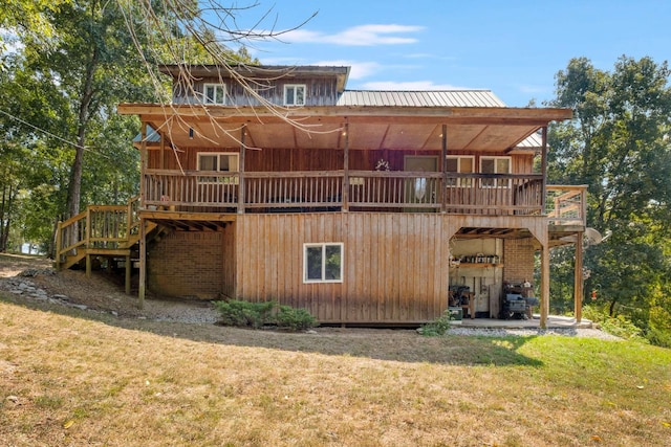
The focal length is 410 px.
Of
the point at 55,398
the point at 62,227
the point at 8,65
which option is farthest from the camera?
the point at 8,65

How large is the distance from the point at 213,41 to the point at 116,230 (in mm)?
11384

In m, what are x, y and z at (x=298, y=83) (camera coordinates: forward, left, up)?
(14.95, 1.36, 5.14)

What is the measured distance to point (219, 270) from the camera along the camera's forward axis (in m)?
14.9

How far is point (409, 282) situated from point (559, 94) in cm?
1959

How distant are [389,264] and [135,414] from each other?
7.30 meters

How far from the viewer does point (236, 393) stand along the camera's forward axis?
4.83 m

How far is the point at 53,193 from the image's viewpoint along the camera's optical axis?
24.4 metres

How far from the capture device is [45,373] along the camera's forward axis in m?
4.58

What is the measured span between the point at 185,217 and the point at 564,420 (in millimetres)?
9635

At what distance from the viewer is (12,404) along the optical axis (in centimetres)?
390

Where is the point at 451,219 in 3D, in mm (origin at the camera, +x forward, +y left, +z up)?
(10617, -3010, 109)

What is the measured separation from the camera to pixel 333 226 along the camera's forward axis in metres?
10.6

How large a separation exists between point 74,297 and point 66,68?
13.3m

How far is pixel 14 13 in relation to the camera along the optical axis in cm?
1294

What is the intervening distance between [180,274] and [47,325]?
8.52 metres

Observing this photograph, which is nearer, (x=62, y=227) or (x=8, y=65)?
(x=62, y=227)

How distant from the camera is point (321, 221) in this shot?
1058 centimetres

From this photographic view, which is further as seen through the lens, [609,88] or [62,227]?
[609,88]

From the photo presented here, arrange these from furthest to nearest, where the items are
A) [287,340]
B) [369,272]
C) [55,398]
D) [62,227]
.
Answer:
[62,227] → [369,272] → [287,340] → [55,398]

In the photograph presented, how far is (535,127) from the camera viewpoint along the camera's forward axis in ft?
35.0

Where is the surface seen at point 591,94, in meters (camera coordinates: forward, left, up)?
(22.06, -13.84, 6.96)

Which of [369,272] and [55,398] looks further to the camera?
[369,272]
